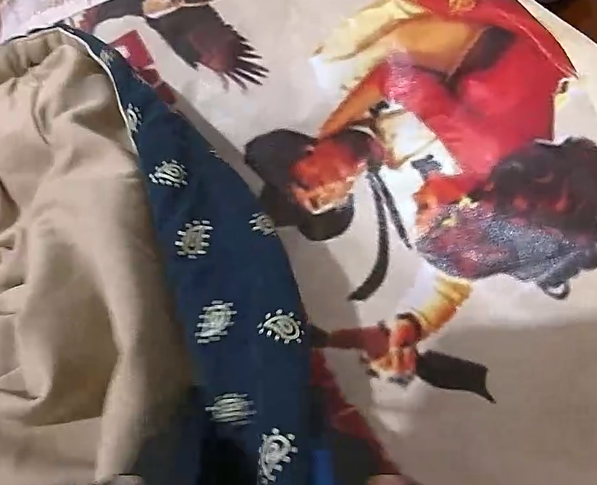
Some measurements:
Would you say the spot at pixel [438, 17] or the spot at pixel [268, 483] is farther from the camera? the spot at pixel [438, 17]
Measure the straight-line distance from the spot at pixel [83, 10] to the spot at pixel [573, 146]. Give it in mm. 248 mm
What's the camera depth reading for the spot at pixel [257, 448] (mm)? 91 mm
So how far away from us is the spot at pixel [390, 6] in this picture (mm)? 192 mm
Work out how far the spot at pixel [164, 1] is from the camera's viewpoint. Give it in mm. 200 mm
Could you estimate how far the spot at pixel [573, 146] is from the camera (mm)? 159 mm
Depth estimate for the spot at pixel [83, 10], please. Give it in mm. 205 mm
